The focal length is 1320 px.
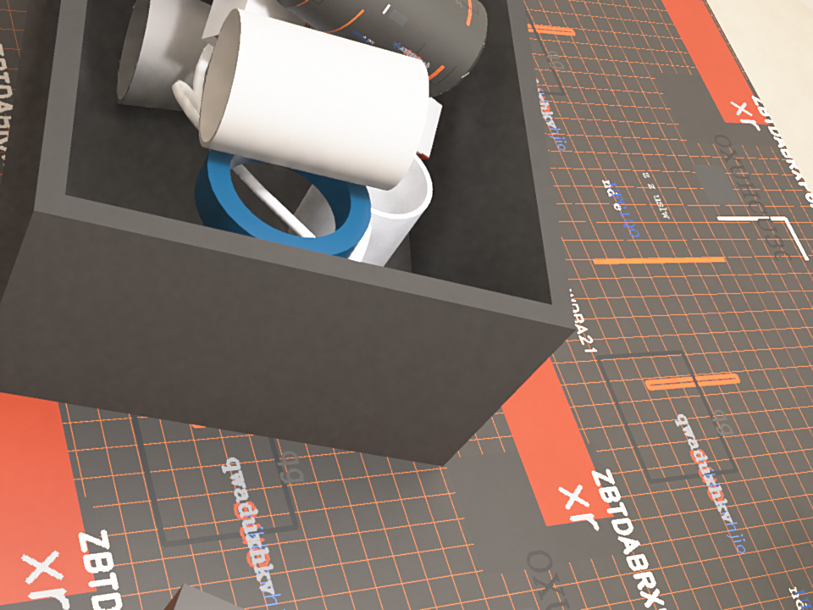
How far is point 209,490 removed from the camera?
30.77 inches

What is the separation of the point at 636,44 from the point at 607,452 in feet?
1.514

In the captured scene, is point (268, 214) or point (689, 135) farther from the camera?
point (689, 135)

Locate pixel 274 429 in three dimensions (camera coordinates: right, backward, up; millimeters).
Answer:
(-81, -813, -77)

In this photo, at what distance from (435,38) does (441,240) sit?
15.1 cm

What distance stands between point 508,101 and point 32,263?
33.4 centimetres

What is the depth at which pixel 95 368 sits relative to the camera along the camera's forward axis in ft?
2.443

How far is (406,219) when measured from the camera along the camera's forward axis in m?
0.860

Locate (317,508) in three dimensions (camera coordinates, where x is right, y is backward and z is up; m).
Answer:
(-0.054, -0.806, -0.124)

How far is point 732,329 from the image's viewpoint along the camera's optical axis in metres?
1.065

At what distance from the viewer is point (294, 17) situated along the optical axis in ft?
2.708

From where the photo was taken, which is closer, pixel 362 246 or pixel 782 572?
pixel 362 246

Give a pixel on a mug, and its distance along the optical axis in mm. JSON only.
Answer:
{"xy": [312, 102], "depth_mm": 723}

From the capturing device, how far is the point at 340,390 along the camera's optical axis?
30.67 inches

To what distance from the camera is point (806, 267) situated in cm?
115.3

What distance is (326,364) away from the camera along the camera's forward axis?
0.755 meters

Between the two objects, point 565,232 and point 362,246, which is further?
point 565,232

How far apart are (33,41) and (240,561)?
1.134 ft
